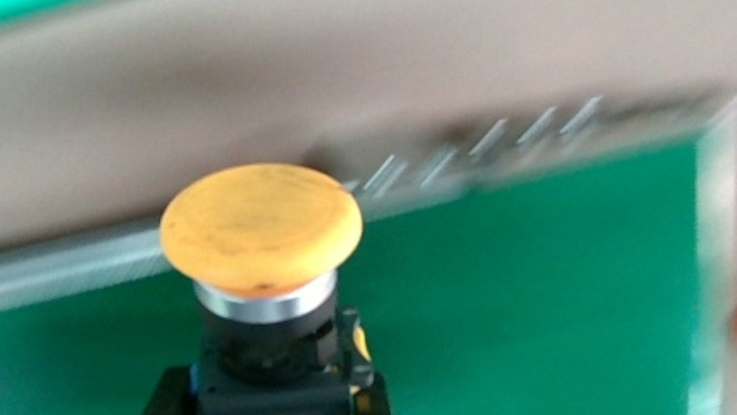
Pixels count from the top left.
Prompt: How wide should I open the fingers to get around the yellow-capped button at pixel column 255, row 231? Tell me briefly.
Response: 0.040m, roughly.

